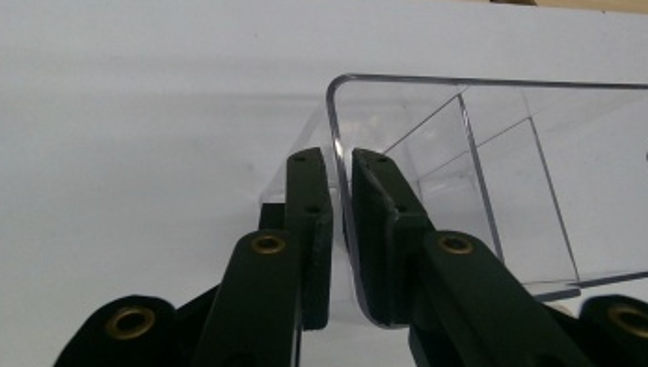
**Question:** Is pixel (399, 220) or pixel (215, 45) the nearer one?
**Answer:** Pixel (399, 220).

**Question:** Please estimate how far pixel (77, 41) lies from pixel (215, 45). (Unit: cm)
**Answer:** 6.5 cm.

**Question:** Is pixel (21, 82) out past 10 cm from the camera?
**Answer:** Yes.

**Question:** Quick one: pixel (77, 41) or pixel (427, 230), which is farther out from the camera?
**Answer:** Pixel (77, 41).

**Question:** Along the viewing direction, how far away is pixel (639, 75), in cm?
**Answer:** 30.5 cm.

**Question:** Checking: how far is pixel (21, 82) from pixel (399, 220), in cm?
**Answer:** 18.5 cm.

**Question:** What is the distance between the camera and pixel (107, 84), in cm?
**Answer:** 18.6 cm.

